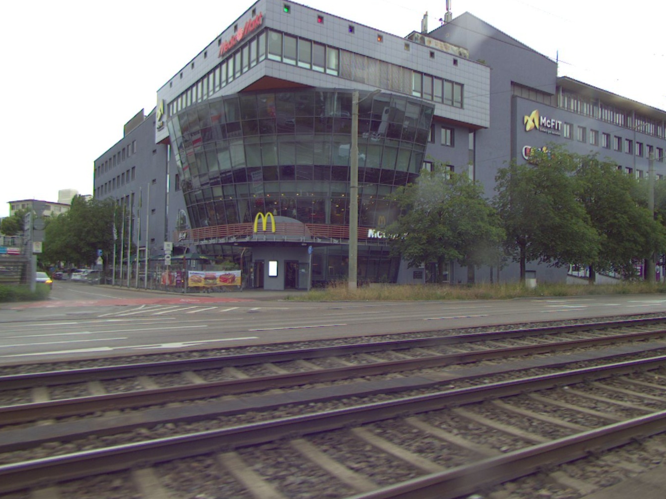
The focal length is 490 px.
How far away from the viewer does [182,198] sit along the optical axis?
49.9 m

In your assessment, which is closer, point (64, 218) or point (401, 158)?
point (401, 158)

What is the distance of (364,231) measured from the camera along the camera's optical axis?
38.7 meters

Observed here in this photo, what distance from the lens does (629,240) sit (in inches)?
1491

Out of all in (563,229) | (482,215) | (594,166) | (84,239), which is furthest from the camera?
(84,239)

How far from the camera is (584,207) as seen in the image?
133ft

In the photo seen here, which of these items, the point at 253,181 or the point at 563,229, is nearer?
the point at 563,229

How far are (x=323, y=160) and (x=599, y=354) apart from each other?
33.0 meters

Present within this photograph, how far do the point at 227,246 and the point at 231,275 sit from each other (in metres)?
10.2

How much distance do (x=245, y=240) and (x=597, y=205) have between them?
27571 millimetres

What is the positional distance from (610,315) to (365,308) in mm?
7681

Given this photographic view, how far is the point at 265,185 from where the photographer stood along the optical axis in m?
40.4

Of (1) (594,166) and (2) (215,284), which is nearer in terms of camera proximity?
(2) (215,284)

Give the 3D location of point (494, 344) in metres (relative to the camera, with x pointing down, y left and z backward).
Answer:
(1.75, -3.06, -9.57)

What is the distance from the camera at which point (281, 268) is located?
3836 cm

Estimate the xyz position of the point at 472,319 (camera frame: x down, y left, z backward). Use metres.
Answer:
(1.83, -3.74, -13.52)

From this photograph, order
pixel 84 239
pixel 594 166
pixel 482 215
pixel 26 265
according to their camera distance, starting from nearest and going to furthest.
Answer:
pixel 26 265, pixel 482 215, pixel 594 166, pixel 84 239

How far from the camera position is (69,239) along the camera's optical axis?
4894 cm

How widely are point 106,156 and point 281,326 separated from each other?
7500 centimetres

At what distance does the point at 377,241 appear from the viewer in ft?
130

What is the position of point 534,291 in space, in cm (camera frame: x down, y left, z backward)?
(240, -1173, -2964)

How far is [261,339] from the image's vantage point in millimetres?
8477

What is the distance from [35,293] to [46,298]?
1.75 metres
